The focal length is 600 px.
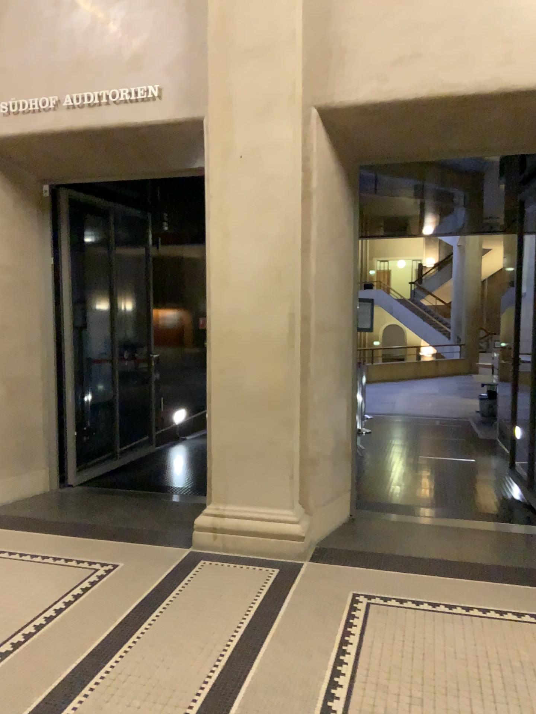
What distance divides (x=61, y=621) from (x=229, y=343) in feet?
5.75

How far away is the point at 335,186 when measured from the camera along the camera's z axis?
3.96 metres

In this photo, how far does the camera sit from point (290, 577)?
10.8ft

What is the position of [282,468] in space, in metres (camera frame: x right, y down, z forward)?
(0.09, 0.73, 3.64)

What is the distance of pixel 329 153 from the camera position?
12.6 ft

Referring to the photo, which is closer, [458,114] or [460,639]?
[460,639]

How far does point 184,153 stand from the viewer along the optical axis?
4.20 metres

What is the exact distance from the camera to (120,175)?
456 cm

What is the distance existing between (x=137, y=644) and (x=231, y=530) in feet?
3.74

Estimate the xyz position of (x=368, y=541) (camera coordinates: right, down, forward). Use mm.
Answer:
(647, 1222, 3801)

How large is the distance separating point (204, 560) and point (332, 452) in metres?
1.11

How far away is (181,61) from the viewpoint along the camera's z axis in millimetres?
3863

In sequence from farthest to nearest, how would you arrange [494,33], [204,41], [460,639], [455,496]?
[455,496]
[204,41]
[494,33]
[460,639]

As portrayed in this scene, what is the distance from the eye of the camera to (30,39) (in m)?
4.15

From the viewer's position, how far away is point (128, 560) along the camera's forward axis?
3.51 m

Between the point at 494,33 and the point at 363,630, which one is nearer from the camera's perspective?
the point at 363,630

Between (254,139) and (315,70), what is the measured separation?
57cm

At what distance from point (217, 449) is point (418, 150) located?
233 cm

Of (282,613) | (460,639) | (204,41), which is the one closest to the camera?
(460,639)

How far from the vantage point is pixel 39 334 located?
15.8 feet

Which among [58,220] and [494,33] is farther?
[58,220]

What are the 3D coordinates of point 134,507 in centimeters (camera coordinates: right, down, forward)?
(-100, 119, 448)

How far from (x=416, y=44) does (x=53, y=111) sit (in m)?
2.43
